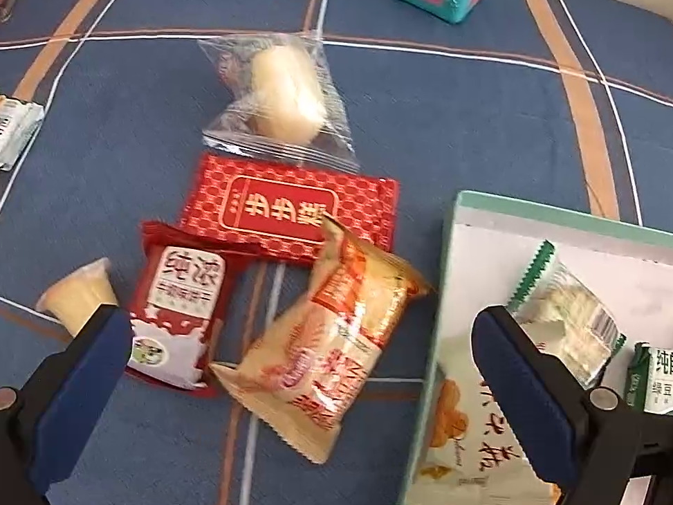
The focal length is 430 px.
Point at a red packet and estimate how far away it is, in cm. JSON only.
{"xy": [241, 200], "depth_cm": 22.6}
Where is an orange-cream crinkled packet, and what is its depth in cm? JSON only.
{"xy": [306, 369], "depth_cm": 15.5}
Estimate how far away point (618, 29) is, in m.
0.320
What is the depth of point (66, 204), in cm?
23.9
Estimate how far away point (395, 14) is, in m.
0.317
